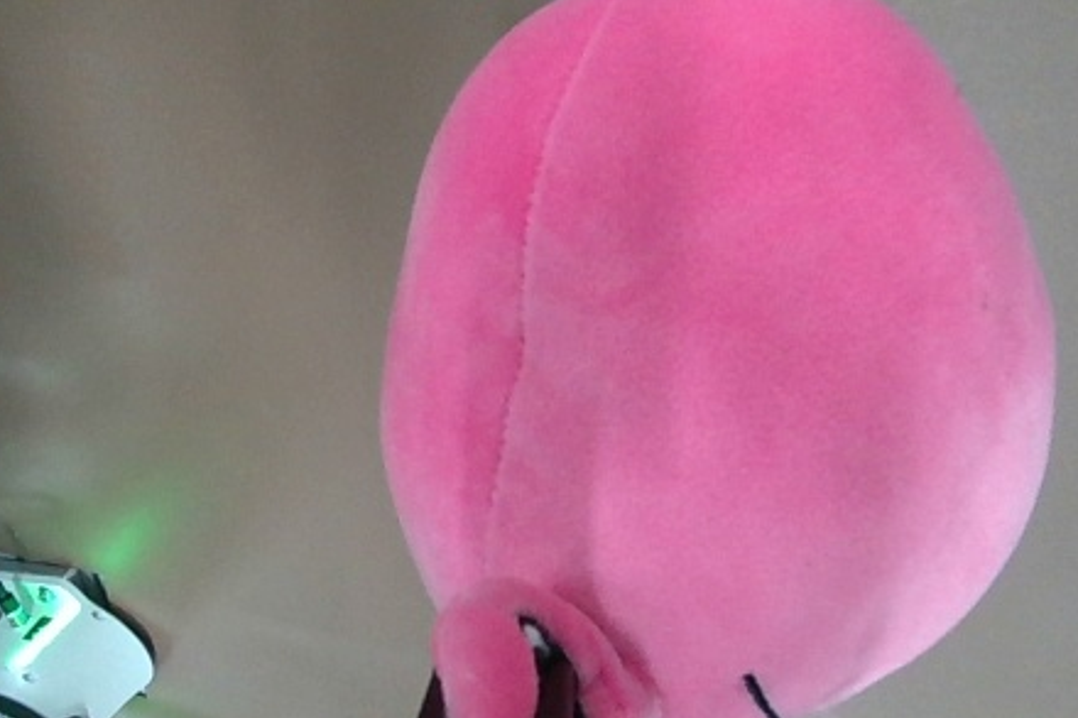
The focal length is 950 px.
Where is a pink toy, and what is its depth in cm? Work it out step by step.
Location: (719, 371)
Endpoints: (392, 488), (1049, 416)
Apparent span = sqrt((1049 - 392)**2 + (488 - 416)**2) = 661 px
Real span ~ 12.1 cm
Depth = focal length * real span / apparent span = 950 * 12.1 / 661 = 17.4 cm
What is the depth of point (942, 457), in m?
0.169
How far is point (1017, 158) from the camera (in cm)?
42.8
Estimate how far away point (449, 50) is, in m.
0.468
